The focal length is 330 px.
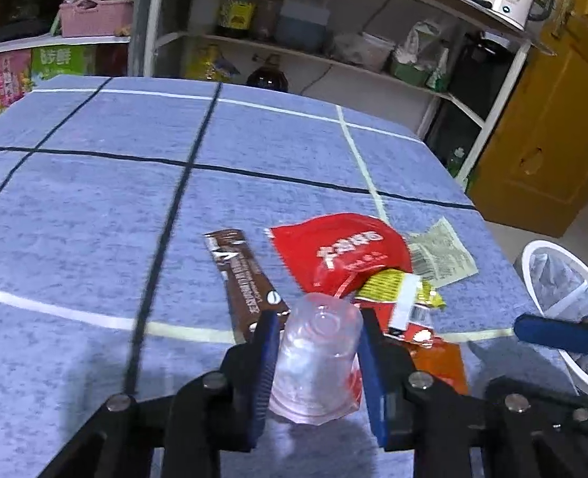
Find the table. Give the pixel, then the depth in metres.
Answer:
[57,214], 0.182 metres

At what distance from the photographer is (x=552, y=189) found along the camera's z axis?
1.075m

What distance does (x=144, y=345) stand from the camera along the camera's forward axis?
142 mm

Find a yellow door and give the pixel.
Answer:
(584, 83)

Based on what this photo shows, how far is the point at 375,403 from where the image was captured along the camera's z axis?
75mm

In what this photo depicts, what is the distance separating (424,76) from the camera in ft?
3.202

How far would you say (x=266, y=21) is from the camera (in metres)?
0.896

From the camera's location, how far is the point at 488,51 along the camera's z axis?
0.962 metres

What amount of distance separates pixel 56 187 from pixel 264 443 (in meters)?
0.227

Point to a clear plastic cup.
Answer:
(318,360)

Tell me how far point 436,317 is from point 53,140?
36.4 cm

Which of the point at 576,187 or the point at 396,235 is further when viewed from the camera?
the point at 576,187

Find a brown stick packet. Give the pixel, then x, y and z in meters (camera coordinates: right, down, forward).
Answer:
(241,280), at (-0.030, 0.024, 0.182)

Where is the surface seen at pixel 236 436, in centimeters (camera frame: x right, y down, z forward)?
(-1.4, 4.7, 6.6)

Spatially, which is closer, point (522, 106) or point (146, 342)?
point (146, 342)

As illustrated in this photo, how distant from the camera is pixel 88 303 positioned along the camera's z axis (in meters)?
0.148

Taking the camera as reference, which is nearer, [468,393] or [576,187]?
[468,393]

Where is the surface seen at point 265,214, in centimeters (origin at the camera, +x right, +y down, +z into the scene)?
(-2.1, -1.8, 23.6)

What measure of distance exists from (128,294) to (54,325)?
4.7 centimetres

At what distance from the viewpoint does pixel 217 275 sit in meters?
0.186
